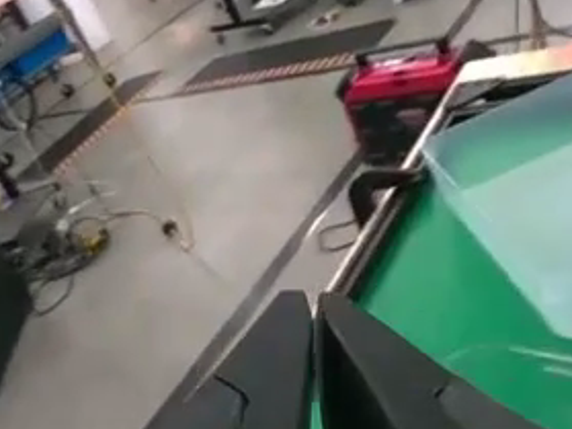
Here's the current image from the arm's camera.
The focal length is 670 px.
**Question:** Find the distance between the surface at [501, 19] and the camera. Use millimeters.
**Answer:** approx. 3292 millimeters

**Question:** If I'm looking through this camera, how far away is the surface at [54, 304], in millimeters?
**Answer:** approx. 2786 millimeters

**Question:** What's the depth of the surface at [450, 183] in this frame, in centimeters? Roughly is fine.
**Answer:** approx. 58 centimeters

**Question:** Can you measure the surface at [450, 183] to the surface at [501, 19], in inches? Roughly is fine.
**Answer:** approx. 118 inches

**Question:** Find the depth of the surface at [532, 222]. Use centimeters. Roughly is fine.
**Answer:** approx. 60 centimeters

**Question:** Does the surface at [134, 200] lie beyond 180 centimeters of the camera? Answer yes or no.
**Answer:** yes

